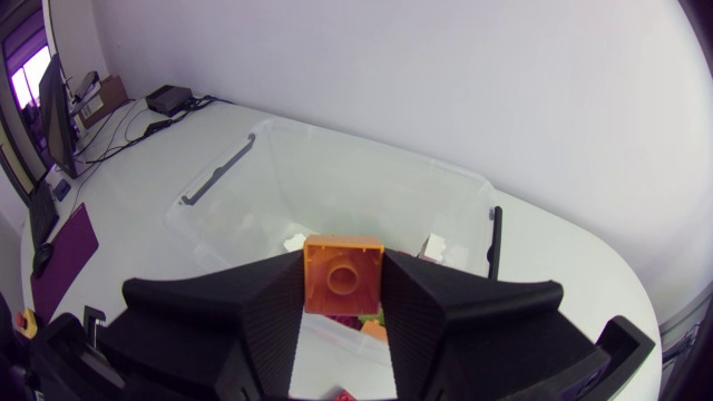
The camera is 335 mm above the table.
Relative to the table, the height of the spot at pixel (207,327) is 290 mm.
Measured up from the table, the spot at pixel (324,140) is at 170 mm.
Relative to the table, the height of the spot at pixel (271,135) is 162 mm.
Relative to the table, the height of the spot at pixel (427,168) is 171 mm.
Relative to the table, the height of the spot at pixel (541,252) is 0 mm.
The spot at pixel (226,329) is 290 mm above the table.
